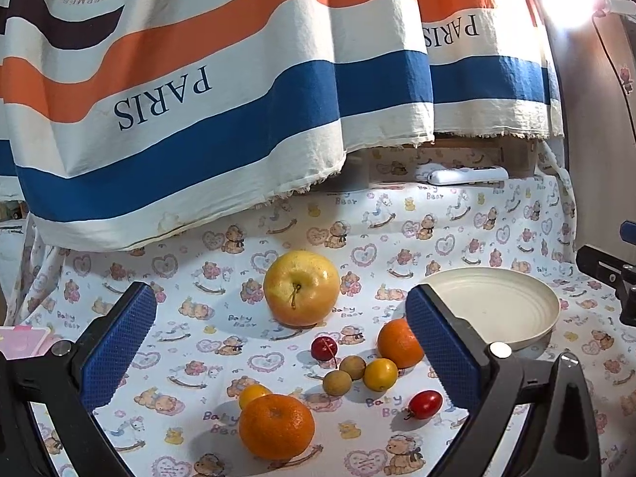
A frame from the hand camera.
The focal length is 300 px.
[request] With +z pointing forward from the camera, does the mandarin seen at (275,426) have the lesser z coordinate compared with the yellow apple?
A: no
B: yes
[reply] B: yes
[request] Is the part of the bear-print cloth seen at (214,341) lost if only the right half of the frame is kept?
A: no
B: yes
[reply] B: yes
